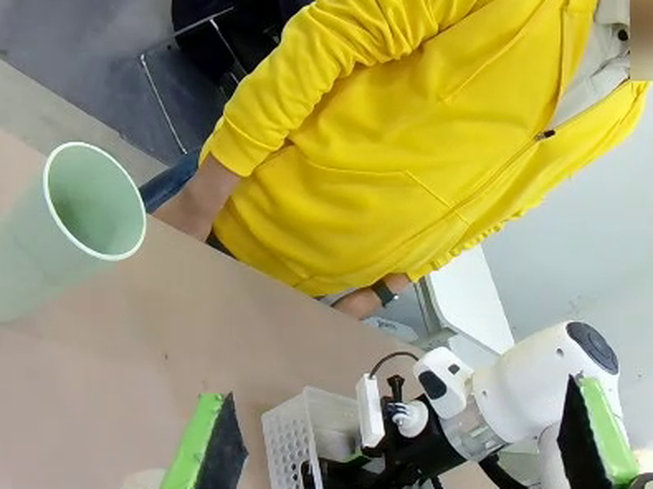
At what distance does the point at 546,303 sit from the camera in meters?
3.785

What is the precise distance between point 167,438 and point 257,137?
379mm

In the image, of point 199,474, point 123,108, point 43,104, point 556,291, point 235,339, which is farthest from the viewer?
point 556,291

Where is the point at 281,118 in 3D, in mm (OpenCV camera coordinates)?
(-56, -156, 723)

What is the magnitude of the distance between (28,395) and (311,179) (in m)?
0.470

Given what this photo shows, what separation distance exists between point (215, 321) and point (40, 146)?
1.398 meters

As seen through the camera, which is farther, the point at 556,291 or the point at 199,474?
the point at 556,291

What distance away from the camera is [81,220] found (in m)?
0.444

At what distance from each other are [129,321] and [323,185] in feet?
1.085

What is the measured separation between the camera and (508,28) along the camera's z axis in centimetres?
65.4

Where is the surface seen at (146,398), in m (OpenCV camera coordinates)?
(-0.175, 0.148, 0.546)

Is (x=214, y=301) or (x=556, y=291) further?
(x=556, y=291)

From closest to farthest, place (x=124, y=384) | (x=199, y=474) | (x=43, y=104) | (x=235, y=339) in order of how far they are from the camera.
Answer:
(x=199, y=474) < (x=124, y=384) < (x=235, y=339) < (x=43, y=104)

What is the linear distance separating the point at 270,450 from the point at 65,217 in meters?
0.358

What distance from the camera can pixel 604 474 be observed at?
98 mm

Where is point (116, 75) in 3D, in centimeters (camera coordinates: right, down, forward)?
(-85.9, -68.2, 226.3)

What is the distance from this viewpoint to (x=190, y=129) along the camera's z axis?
8.367 feet

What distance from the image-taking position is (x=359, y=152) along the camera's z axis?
76.1 centimetres

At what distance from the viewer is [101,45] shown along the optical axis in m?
2.253

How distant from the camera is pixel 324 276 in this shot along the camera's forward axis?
916 mm

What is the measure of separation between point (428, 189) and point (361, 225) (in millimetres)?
107

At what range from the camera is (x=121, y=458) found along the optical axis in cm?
48.6

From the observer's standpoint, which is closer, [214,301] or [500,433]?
[500,433]
